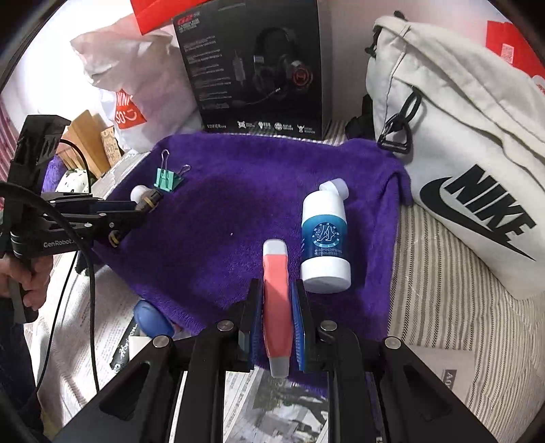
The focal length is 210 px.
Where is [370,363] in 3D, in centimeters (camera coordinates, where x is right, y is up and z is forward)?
(3.5, -4.9, 6.2)

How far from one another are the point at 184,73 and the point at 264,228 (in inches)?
11.63

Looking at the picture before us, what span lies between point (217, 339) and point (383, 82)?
0.745 feet

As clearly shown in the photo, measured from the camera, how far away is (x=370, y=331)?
0.105m

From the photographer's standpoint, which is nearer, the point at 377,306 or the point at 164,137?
the point at 377,306

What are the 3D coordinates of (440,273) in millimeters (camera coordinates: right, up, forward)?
(151, -37, 149)

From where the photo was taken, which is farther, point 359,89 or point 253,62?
point 359,89

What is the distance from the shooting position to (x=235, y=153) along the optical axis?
25.0 centimetres

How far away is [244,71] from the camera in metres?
0.218

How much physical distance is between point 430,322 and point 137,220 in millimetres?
286

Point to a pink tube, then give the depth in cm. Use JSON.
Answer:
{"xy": [276, 300], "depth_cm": 11.4}

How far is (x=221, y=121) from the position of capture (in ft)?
1.002

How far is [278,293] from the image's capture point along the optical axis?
116 mm

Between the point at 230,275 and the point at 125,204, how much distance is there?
0.145m

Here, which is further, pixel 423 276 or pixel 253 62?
pixel 253 62

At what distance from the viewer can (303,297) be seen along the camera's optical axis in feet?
0.316

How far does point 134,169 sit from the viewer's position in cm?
24.6

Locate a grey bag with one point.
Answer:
(477, 170)

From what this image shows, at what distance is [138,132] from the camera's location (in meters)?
0.278
